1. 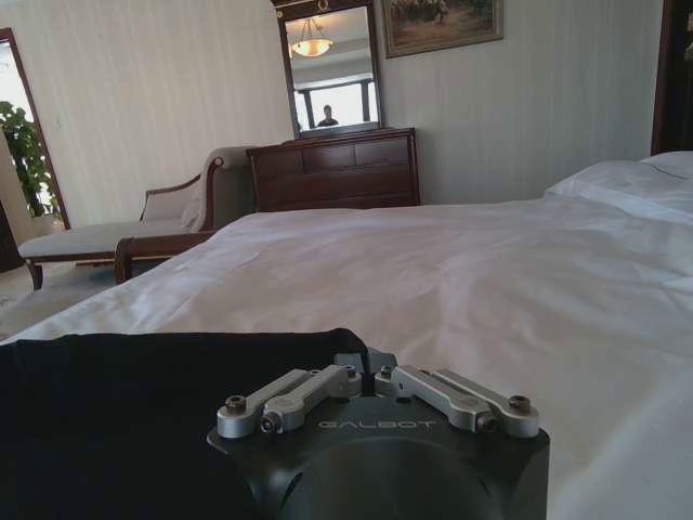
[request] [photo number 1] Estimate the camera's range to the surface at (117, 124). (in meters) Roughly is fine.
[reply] 3.6 m
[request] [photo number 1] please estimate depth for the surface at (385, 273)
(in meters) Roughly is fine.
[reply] 0.7 m
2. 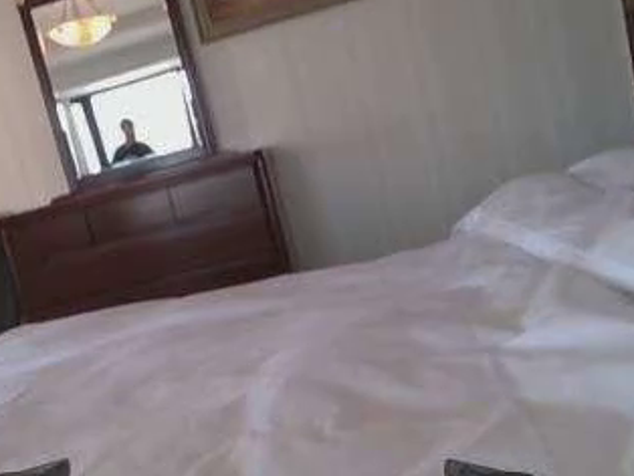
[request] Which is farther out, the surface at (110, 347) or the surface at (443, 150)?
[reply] the surface at (443, 150)
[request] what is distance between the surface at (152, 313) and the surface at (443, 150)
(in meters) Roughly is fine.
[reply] 2.3 m
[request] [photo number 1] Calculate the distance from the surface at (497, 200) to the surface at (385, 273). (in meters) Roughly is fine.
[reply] 2.7 m
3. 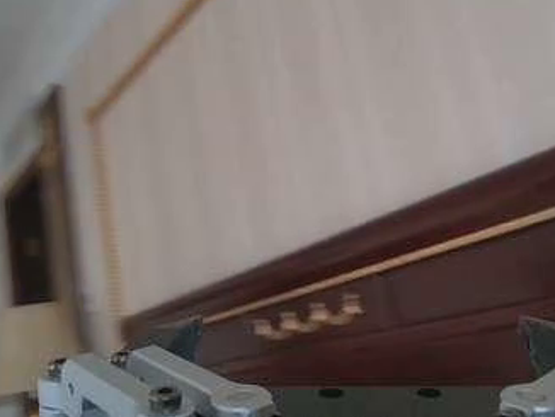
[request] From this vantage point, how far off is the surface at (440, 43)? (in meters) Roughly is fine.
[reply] 1.2 m
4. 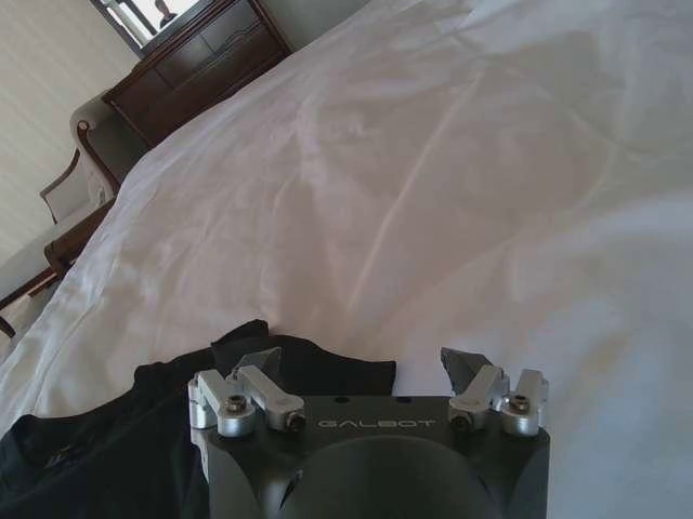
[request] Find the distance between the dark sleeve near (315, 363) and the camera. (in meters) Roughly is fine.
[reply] 0.3 m
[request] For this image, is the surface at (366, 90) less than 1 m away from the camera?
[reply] yep
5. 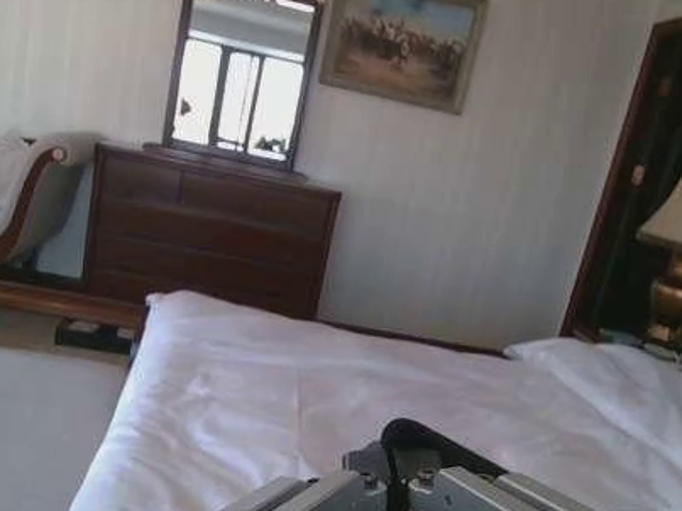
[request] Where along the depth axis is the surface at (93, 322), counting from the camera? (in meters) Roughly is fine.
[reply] 1.8 m
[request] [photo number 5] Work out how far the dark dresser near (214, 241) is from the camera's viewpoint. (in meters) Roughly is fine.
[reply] 3.2 m
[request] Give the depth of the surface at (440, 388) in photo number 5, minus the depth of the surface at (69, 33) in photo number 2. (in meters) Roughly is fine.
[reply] -1.9 m
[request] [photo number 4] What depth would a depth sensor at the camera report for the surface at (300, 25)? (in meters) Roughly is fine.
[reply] 3.0 m
